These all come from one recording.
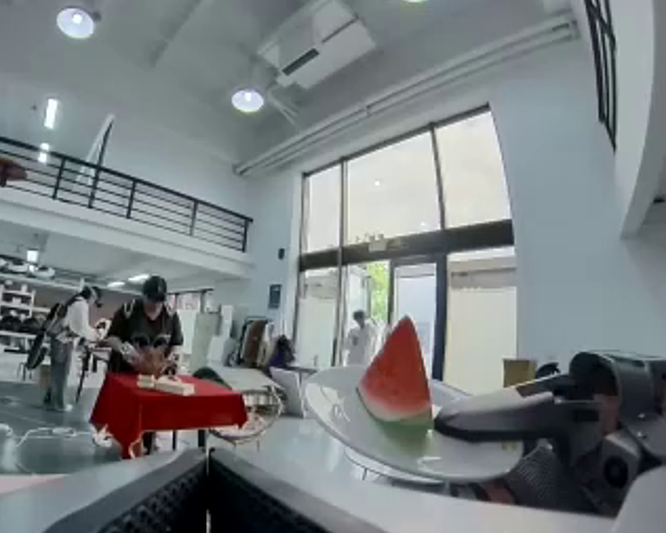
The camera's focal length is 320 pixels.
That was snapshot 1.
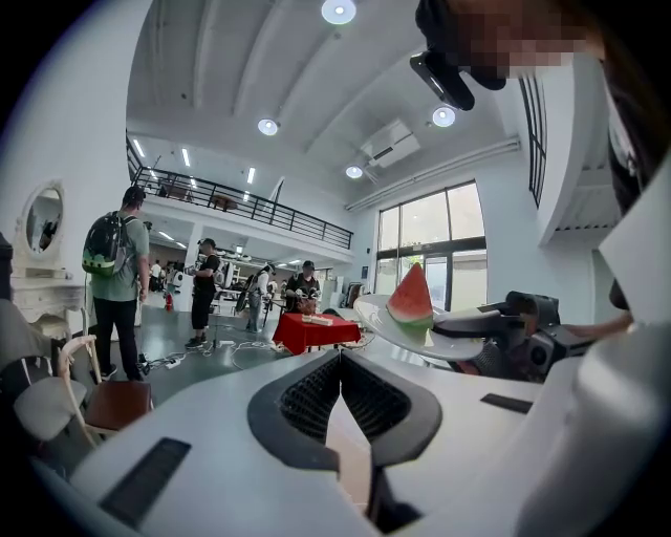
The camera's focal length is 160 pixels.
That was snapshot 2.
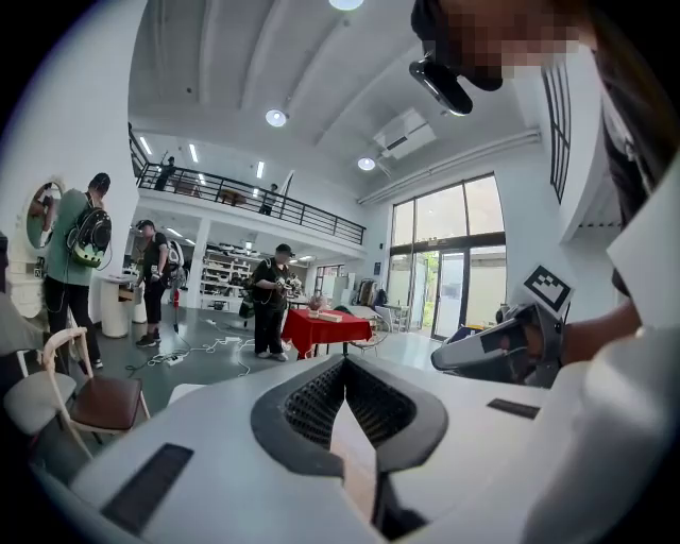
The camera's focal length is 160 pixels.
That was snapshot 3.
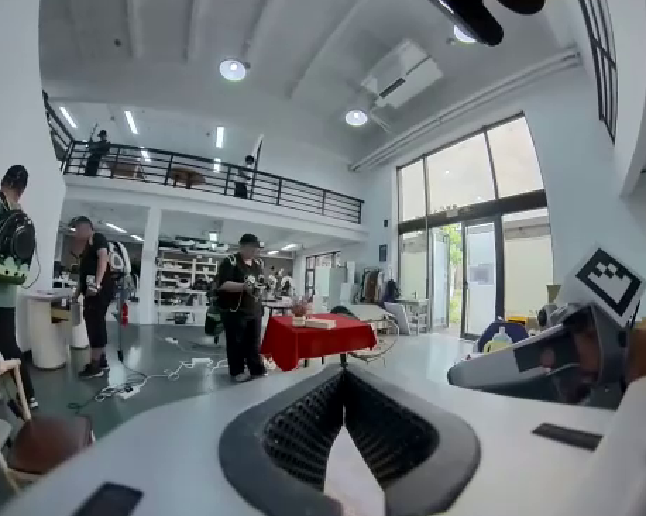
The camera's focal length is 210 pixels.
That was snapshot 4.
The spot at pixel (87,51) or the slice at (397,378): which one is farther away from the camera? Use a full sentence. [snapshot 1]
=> In terms of distance to the camera, between the spot at pixel (87,51) and the slice at (397,378) the larger belongs to the spot at pixel (87,51).
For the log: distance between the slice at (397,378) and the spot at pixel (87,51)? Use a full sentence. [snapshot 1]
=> The direct distance between the slice at (397,378) and the spot at pixel (87,51) works out to 6.09 m.
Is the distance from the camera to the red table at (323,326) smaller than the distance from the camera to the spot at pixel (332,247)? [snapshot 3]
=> yes
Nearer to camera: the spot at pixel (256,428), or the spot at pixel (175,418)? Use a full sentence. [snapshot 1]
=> Of the spot at pixel (175,418) and the spot at pixel (256,428), the one nearer the lens is the spot at pixel (175,418).
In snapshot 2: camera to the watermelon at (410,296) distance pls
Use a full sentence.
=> In camera coordinates, the watermelon at (410,296) has a depth of 0.17 m.
